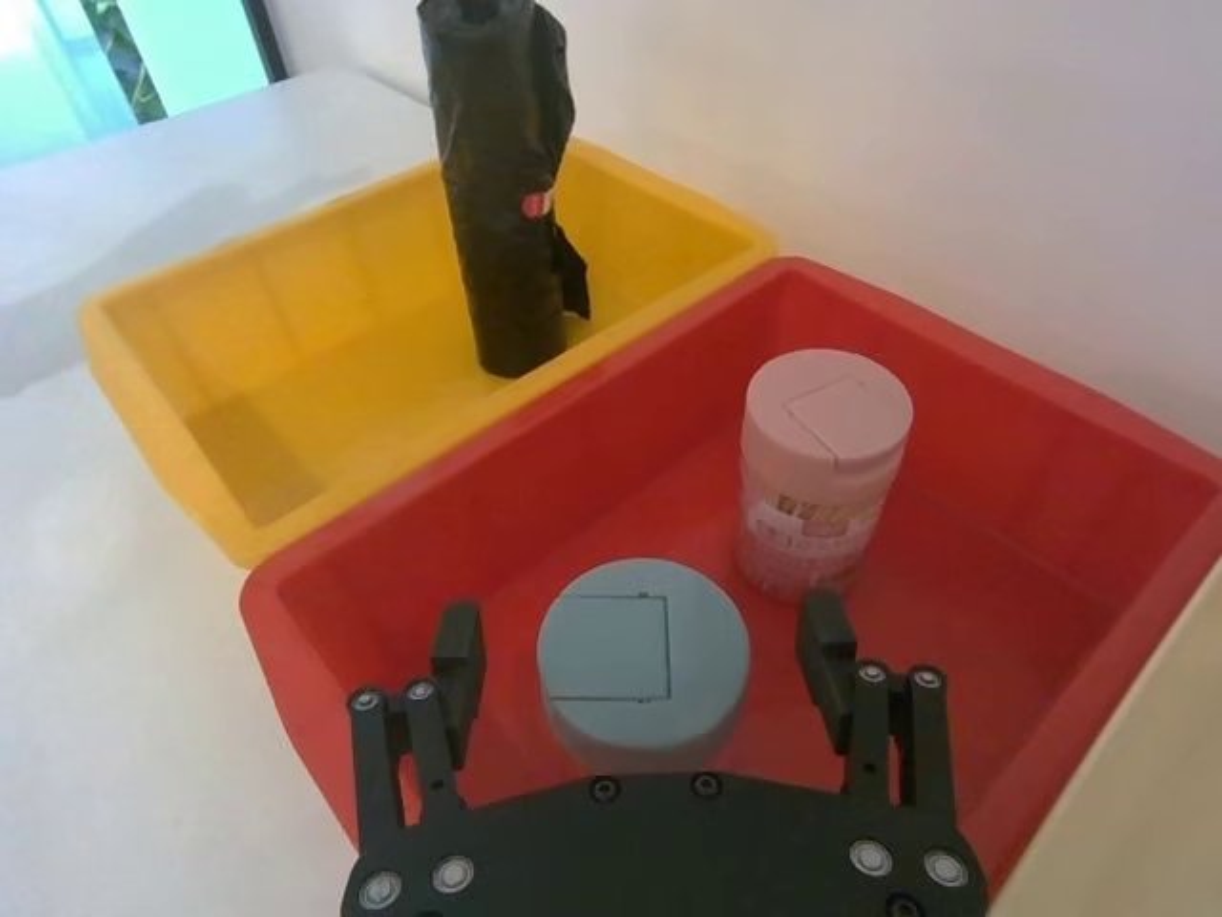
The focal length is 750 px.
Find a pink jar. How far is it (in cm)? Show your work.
Pixel: (820, 469)
Endpoints: (740, 463), (891, 483)
Apparent span = √((891 - 740)² + (483 - 463)²) = 152 px
Real span ≈ 4.5 cm
Depth = focal length · real span / apparent span = 750 · 4.5 / 152 = 22.2 cm
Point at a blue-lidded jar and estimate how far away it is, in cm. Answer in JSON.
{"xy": [642, 658], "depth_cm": 16.8}
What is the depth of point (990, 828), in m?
0.151
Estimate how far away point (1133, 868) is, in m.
0.210
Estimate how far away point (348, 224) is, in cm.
35.1
